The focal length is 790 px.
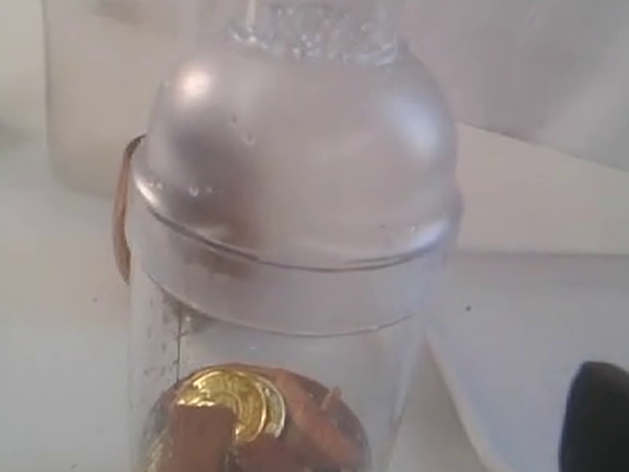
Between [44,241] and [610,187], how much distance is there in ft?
1.339

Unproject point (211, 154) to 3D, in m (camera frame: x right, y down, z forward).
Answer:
(-0.024, -0.019, 0.183)

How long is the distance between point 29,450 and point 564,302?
29.6cm

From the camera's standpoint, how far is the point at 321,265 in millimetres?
183

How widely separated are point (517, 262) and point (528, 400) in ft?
0.419

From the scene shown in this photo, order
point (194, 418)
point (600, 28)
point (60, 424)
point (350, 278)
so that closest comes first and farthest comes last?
1. point (350, 278)
2. point (194, 418)
3. point (60, 424)
4. point (600, 28)

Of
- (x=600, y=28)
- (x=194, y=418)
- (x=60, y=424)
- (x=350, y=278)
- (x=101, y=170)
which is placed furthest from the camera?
(x=600, y=28)

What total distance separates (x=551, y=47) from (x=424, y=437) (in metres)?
0.378

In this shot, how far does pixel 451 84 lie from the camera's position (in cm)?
67.0

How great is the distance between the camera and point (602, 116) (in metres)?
0.626

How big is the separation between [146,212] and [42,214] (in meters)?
0.308

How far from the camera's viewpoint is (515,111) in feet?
2.147

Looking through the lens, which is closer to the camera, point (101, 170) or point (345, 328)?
point (345, 328)

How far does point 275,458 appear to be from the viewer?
222 mm

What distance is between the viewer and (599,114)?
62.6 cm

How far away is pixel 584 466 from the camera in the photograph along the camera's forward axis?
119mm

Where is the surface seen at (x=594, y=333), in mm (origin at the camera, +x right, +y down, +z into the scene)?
(147, 51, 438)

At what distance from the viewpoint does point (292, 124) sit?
18.0cm

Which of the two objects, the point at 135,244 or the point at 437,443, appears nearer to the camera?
the point at 135,244

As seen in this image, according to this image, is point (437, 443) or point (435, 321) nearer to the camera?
point (437, 443)

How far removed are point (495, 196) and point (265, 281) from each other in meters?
0.415

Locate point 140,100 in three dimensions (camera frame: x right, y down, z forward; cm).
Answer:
(-10.6, -8.3, 47.4)

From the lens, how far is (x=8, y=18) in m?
0.828
